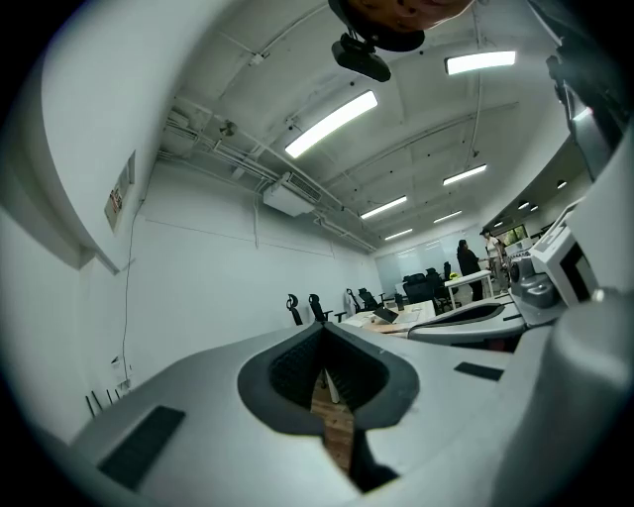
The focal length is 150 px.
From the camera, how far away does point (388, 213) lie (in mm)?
4949

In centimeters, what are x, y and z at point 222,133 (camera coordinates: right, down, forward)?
(-97.5, -119.9, 111.3)

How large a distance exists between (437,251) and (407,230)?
1.451 metres

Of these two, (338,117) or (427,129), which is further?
(427,129)

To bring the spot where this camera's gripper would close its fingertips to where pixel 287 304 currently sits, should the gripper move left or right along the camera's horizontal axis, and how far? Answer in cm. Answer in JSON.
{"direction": "left", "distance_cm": 40.9}

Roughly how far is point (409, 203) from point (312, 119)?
4198 millimetres

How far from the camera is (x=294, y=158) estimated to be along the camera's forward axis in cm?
224.6

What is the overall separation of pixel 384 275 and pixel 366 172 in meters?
4.521

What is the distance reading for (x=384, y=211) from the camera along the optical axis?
189.72 inches

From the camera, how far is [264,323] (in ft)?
6.387

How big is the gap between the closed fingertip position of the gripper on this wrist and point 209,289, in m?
1.959

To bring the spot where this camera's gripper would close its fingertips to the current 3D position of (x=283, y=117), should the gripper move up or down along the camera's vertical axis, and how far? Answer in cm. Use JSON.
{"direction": "up", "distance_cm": 168.6}

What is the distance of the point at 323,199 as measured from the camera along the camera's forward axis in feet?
11.246

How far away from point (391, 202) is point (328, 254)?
1991mm

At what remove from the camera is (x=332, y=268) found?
384.6cm

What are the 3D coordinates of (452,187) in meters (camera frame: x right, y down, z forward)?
(4.296, -2.090, 3.684)

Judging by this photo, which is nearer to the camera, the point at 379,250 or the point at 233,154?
the point at 233,154

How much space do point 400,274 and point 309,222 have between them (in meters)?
4.471

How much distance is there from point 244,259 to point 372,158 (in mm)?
2743

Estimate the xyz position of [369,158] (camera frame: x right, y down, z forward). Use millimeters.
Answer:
(907, -1709, 2413)

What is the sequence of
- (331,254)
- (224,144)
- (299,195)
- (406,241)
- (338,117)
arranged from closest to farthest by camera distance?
(338,117)
(224,144)
(299,195)
(331,254)
(406,241)

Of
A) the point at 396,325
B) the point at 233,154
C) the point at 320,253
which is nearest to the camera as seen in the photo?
the point at 396,325

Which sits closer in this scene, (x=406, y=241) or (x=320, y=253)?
(x=320, y=253)

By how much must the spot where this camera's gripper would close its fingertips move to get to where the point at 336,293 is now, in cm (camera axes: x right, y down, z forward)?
(41.8, 99.5, 356.5)

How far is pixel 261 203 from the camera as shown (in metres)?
2.542

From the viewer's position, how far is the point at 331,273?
3755 millimetres

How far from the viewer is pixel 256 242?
2270mm
